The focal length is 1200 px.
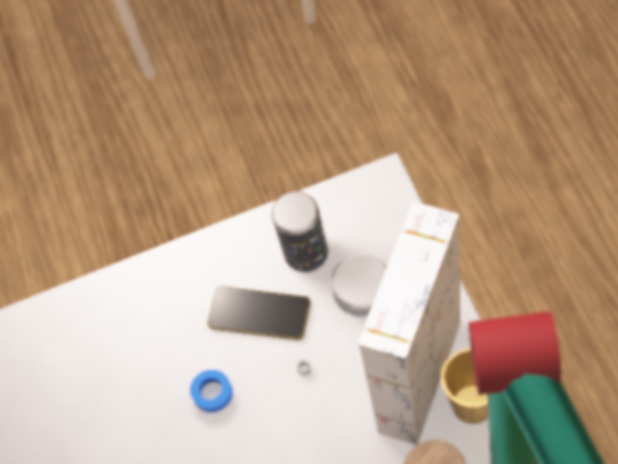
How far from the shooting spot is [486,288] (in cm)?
236.4

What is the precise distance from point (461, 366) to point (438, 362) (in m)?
0.03

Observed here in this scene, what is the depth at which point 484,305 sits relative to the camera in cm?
234.7

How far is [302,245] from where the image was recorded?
5.396ft

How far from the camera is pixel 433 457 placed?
143.3 cm

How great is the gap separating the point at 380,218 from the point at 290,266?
0.490 feet

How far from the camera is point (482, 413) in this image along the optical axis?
1.53 m

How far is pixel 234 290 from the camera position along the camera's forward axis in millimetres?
1710

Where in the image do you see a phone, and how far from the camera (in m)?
[258,313], 1.688 m

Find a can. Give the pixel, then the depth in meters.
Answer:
(357, 283), 1.662 meters

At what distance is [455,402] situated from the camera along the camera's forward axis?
1497 mm

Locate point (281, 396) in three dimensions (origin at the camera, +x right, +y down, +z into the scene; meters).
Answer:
(-0.037, 0.225, 1.631)

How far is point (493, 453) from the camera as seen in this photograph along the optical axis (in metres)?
1.20

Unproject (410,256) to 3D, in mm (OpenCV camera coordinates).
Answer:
(116, 28, 1373)
